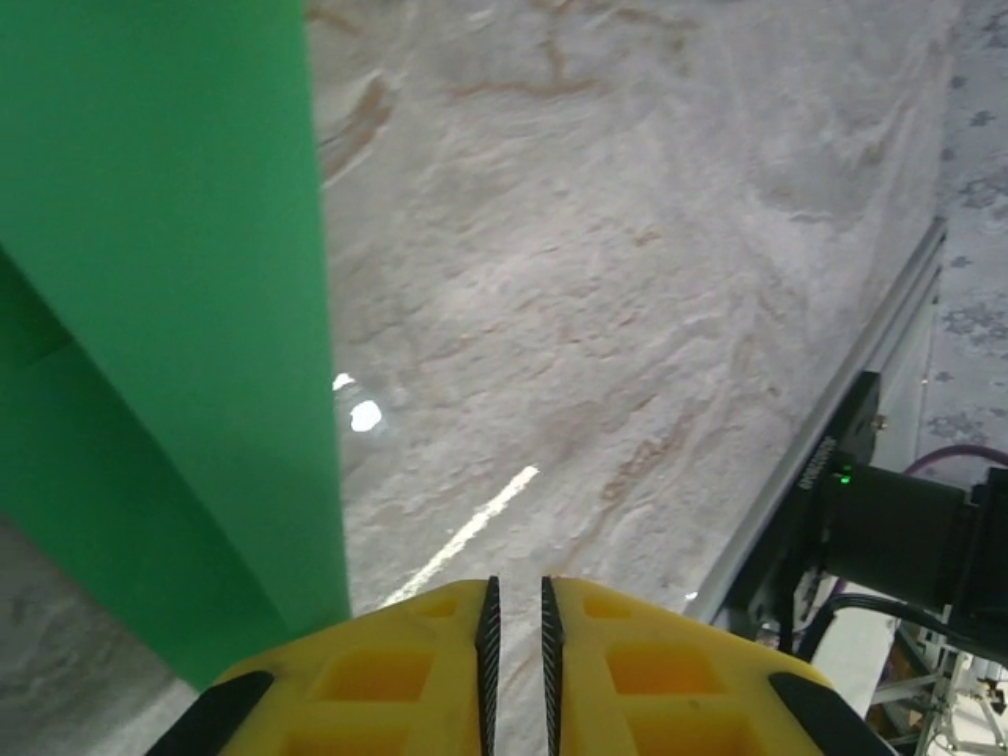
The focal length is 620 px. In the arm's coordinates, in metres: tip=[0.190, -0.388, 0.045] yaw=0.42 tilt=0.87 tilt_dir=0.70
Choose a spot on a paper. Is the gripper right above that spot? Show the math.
Paper: at (158, 315)
Where the gripper would land: (384, 539)
Error right in the picture ≈ -0.036 m
Error up in the picture ≈ 0.047 m
Picture right, in the arm's axes = (cos(yaw), sin(yaw)) = (cos(0.42), sin(0.42)) = (0.913, 0.408)
Picture up, in the arm's axes = (-sin(yaw), cos(yaw)) = (-0.408, 0.913)
Move = error right · picture right + error up · picture up = -0.036 · (0.913, 0.408) + 0.047 · (-0.408, 0.913) = (-0.052, 0.028) m
Goal = tip + move = (0.190, -0.388) + (-0.052, 0.028) = (0.138, -0.360) m
Distance to move = √((-0.052)² + 0.028²) = 0.059 m
Lined up (within 0.02 m)? 0.059 ≥ 0.02, so no
